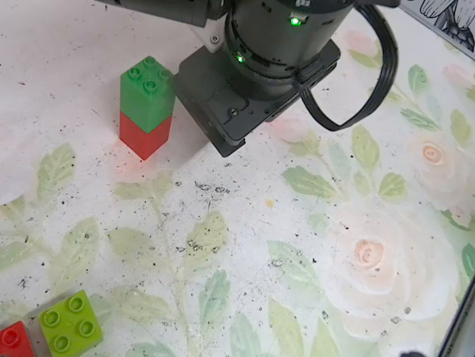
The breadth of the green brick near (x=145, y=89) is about 4.6 cm.
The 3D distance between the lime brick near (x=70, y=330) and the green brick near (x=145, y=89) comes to 15.9 cm.
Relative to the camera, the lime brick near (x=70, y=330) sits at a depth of 24.3 cm.
